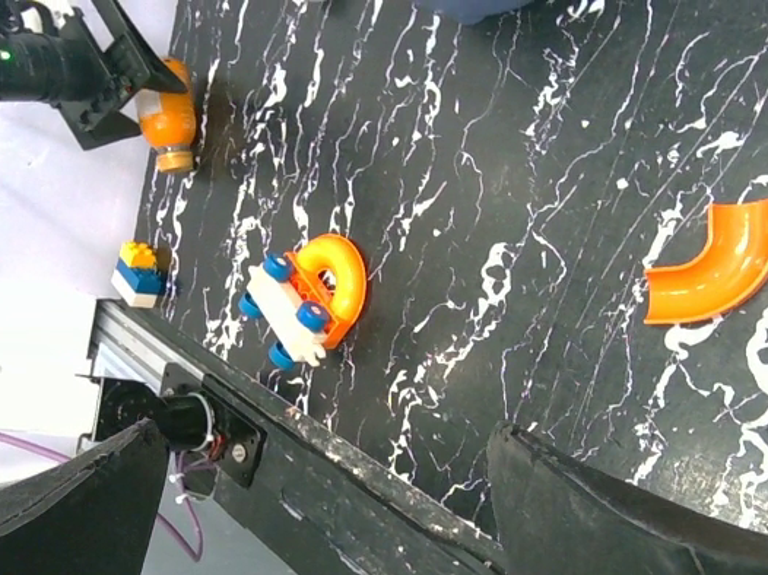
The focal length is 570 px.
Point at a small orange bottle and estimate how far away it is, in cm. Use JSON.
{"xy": [165, 113], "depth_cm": 62.7}
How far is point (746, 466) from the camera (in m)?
0.31
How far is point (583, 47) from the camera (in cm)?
36.7
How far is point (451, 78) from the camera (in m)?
0.43
